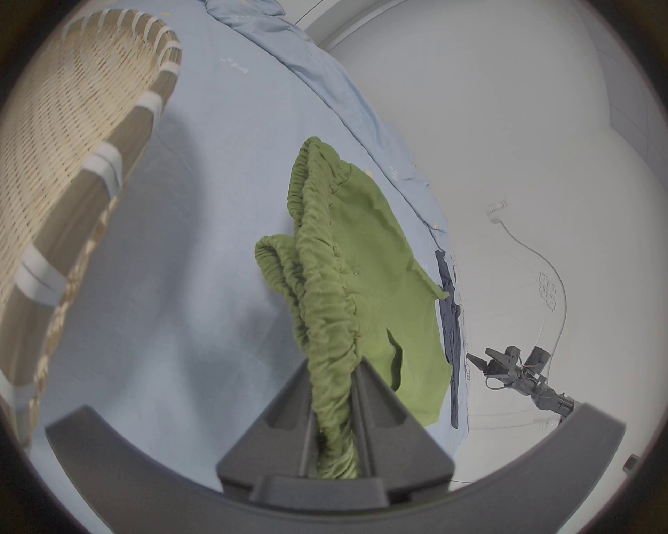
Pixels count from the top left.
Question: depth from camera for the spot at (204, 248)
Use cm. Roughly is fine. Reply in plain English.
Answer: 10 cm or so.

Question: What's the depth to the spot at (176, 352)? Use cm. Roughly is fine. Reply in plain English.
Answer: It's about 7 cm away.

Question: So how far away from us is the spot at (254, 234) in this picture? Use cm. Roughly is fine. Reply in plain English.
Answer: That's 13 cm.

